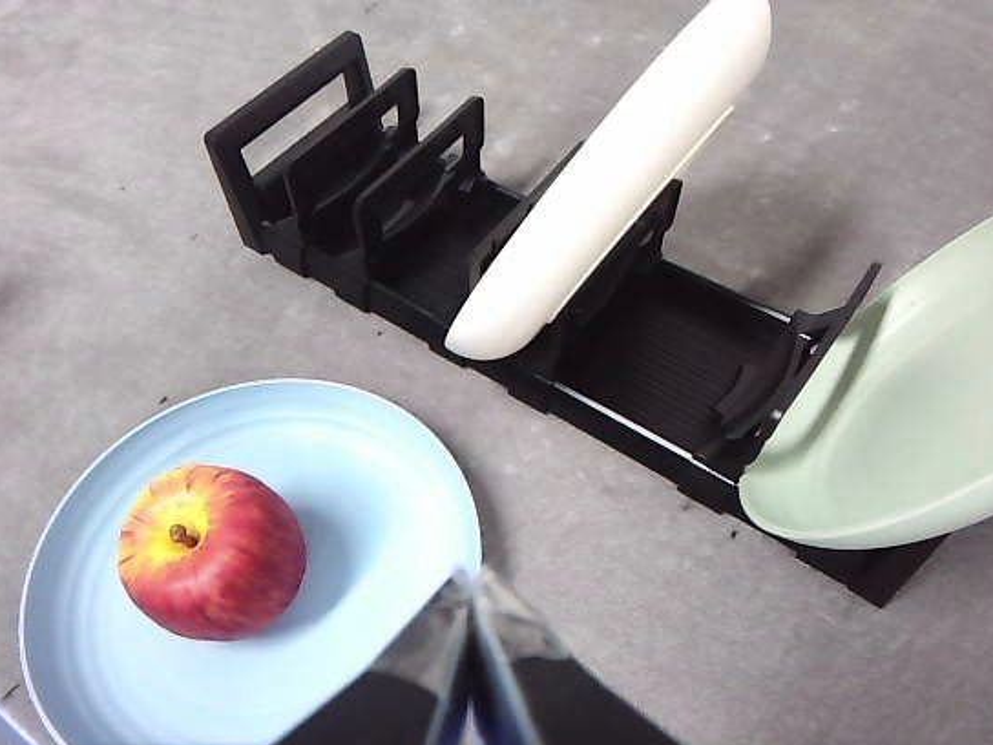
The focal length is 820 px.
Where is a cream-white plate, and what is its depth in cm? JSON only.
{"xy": [612, 185], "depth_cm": 27.7}
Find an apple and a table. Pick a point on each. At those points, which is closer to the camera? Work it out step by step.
Apple: at (212, 550), depth: about 31.9 cm
Table: at (37, 240), depth: about 51.7 cm
Compare the depths: 31.9 < 51.7
Answer: apple
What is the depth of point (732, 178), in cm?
51.6
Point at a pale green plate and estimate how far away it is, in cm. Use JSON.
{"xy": [917, 395], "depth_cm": 36.0}
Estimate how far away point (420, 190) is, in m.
0.479
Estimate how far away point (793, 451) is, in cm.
38.3
